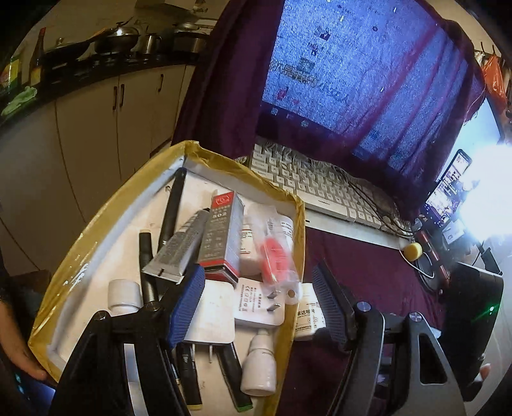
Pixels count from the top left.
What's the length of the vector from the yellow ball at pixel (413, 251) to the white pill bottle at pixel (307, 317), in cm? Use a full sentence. The yellow ball at pixel (413, 251) and the white pill bottle at pixel (307, 317) sit about 34 cm from each other.
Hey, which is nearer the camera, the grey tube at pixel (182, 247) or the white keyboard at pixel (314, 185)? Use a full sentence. The grey tube at pixel (182, 247) and the white keyboard at pixel (314, 185) differ in depth, and the closer of them is the grey tube.
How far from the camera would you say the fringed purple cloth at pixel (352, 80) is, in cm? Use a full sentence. The depth of the fringed purple cloth at pixel (352, 80) is 23 cm.
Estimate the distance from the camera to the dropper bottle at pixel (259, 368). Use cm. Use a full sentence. In camera coordinates, the dropper bottle at pixel (259, 368) has a depth of 11 cm.
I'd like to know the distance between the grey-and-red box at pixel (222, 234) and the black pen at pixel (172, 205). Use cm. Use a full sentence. Taking depth into account, the grey-and-red box at pixel (222, 234) and the black pen at pixel (172, 205) are 8 cm apart.
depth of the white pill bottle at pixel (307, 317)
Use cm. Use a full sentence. The depth of the white pill bottle at pixel (307, 317) is 16 cm.
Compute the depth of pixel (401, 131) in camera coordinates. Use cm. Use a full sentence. As far as I can tell, pixel (401, 131) is 28 cm from the camera.
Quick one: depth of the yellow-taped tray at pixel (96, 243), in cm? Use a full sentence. From the viewpoint of this photo, the yellow-taped tray at pixel (96, 243) is 13 cm away.
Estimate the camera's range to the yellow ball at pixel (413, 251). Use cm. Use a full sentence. The yellow ball at pixel (413, 251) appears at a camera distance of 33 cm.
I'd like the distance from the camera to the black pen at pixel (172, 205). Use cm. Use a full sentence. The black pen at pixel (172, 205) sits 20 cm from the camera.
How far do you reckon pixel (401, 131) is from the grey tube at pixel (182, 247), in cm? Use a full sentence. Pixel (401, 131) and the grey tube at pixel (182, 247) sit about 41 cm from each other.
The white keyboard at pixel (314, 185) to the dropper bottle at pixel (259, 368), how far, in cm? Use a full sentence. The dropper bottle at pixel (259, 368) lies at a distance from the white keyboard at pixel (314, 185) of about 28 cm.
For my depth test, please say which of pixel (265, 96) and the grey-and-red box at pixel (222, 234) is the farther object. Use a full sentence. Between pixel (265, 96) and the grey-and-red box at pixel (222, 234), the one lying at greater depth is pixel (265, 96).
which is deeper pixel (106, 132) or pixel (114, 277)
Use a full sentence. Checking pixel (106, 132) against pixel (114, 277), the farther from the camera turns out to be pixel (106, 132).
